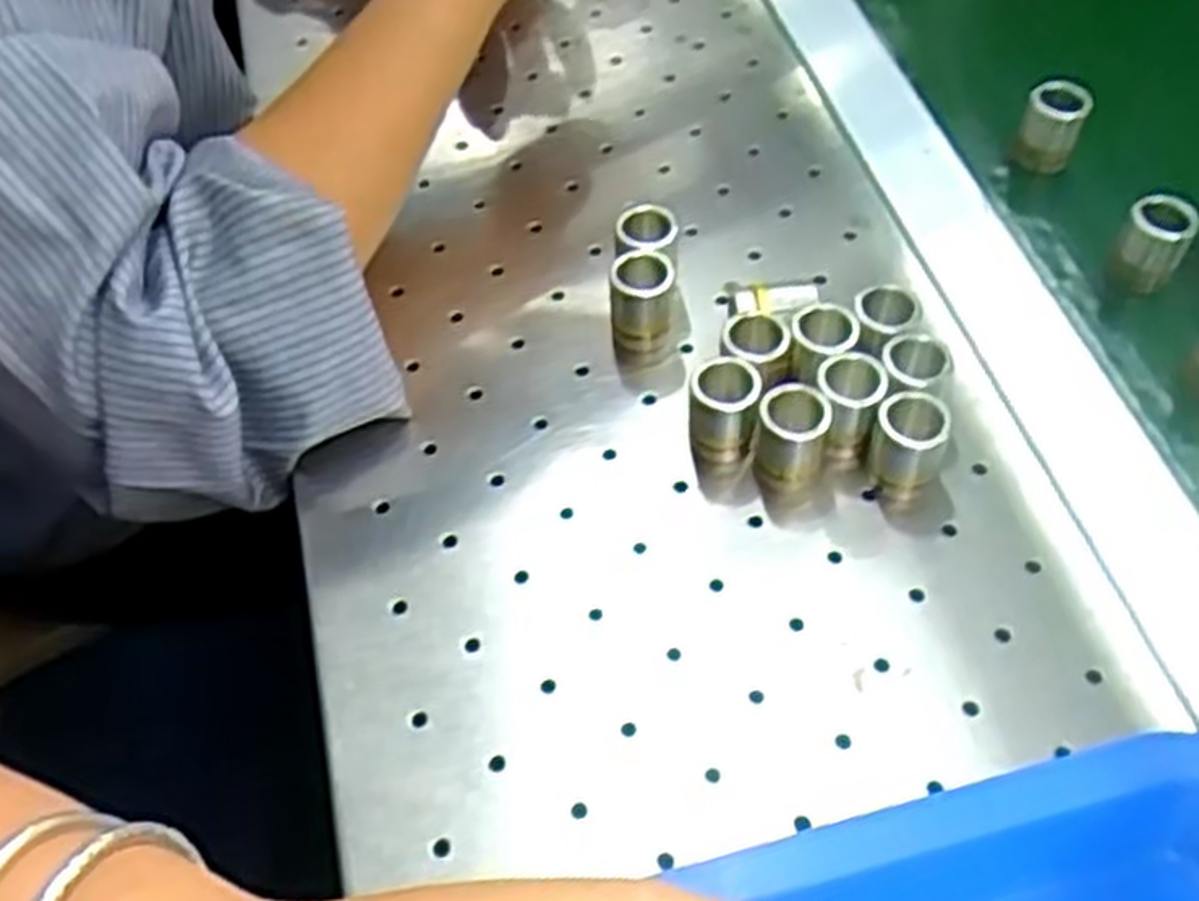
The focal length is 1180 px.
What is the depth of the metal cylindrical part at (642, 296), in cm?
42.6
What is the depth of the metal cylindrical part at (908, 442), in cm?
38.3
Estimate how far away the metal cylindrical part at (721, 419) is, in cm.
39.4
